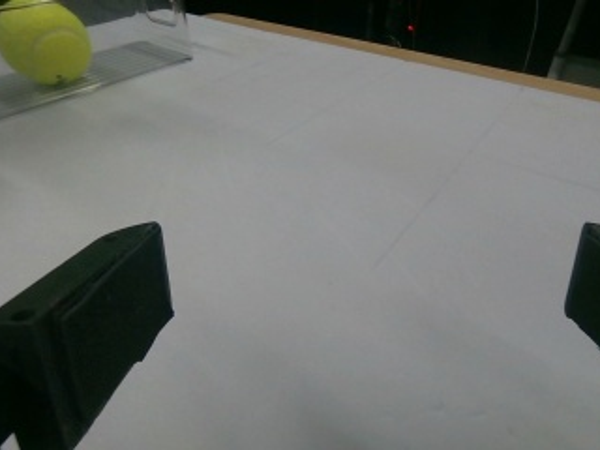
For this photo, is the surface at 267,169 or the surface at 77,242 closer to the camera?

the surface at 77,242

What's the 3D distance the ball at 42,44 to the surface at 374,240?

about 305 millimetres

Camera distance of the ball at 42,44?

about 330 millimetres

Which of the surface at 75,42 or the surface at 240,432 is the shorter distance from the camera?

the surface at 240,432

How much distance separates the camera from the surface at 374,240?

about 203 millimetres

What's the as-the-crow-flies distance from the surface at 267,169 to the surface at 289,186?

about 24 millimetres

